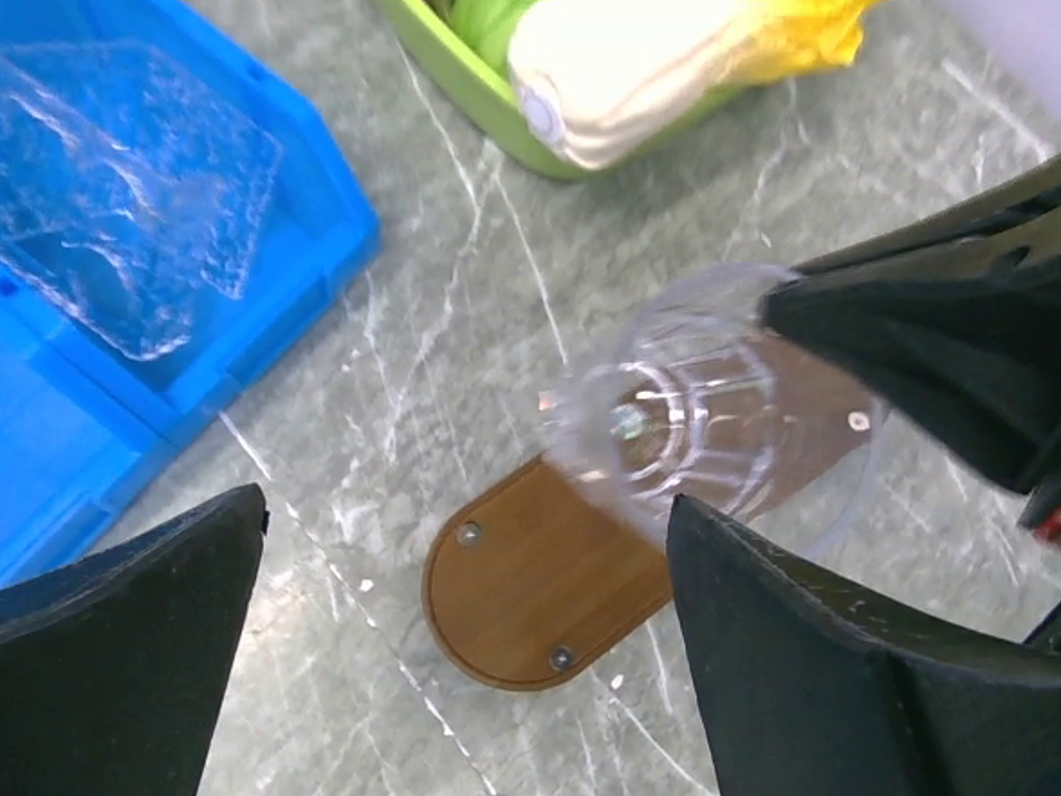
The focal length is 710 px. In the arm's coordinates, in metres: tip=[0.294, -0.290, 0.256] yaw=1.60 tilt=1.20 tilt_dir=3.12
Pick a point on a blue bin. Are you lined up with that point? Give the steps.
Blue bin: at (300, 277)
Going straight down, the gripper lands at: (425, 594)
Error right in the picture ≈ -0.070 m
Error up in the picture ≈ 0.151 m
Picture right, in the arm's axes = (cos(yaw), sin(yaw)) = (cos(1.60), sin(1.60)) = (-0.029, 1.000)
Picture up, in the arm's axes = (-sin(yaw), cos(yaw)) = (-1.000, -0.029)
Move = error right × picture right + error up × picture up = -0.070 × (-0.029, 1.000) + 0.151 × (-1.000, -0.029) = (-0.149, -0.074) m
Goal = tip + move = (0.294, -0.290) + (-0.149, -0.074) = (0.145, -0.364) m
Distance to move = √((-0.149)² + (-0.074)²) = 0.166 m
Lined up (within 0.02 m)? 0.166 ≥ 0.02, so no
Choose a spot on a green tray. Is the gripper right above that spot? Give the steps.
Green tray: at (484, 96)
Going straight down, the gripper lands at: (425, 594)
Error right in the picture ≈ 0.021 m
Error up in the picture ≈ 0.272 m
Picture right, in the arm's axes = (cos(yaw), sin(yaw)) = (cos(1.60), sin(1.60)) = (-0.029, 1.000)
Picture up, in the arm's axes = (-sin(yaw), cos(yaw)) = (-1.000, -0.029)
Move = error right × picture right + error up × picture up = 0.021 × (-0.029, 1.000) + 0.272 × (-1.000, -0.029) = (-0.273, 0.013) m
Goal = tip + move = (0.294, -0.290) + (-0.273, 0.013) = (0.021, -0.277) m
Distance to move = √((-0.273)² + 0.013²) = 0.273 m
Lined up (within 0.02 m)? 0.273 ≥ 0.02, so no
